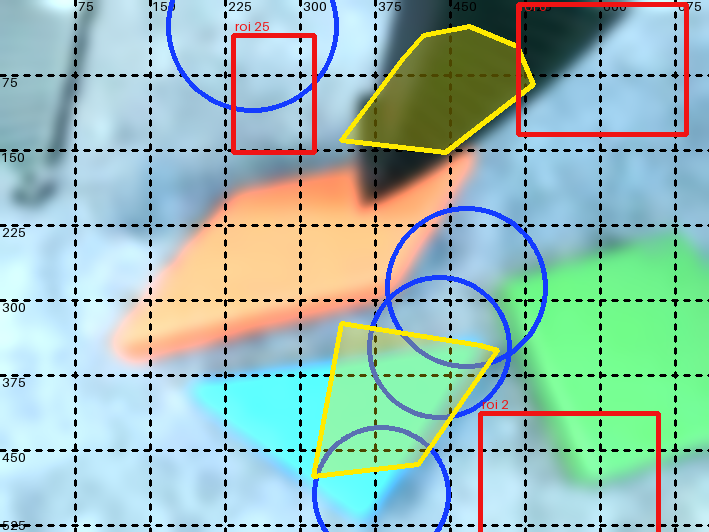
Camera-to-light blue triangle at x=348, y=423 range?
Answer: About 4.3 inches.
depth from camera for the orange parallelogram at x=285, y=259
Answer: About 4.9 inches.
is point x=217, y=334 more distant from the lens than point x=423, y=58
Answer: Yes.
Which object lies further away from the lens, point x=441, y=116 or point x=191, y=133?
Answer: Point x=191, y=133.
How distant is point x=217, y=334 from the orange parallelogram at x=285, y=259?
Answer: About 0.7 inches.
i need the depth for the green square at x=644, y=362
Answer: About 4.5 inches.
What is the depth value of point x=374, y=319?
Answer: About 5.0 inches.
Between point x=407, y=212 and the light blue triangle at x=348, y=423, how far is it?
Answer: About 1.7 inches.
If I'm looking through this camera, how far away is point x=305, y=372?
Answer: About 4.4 inches.
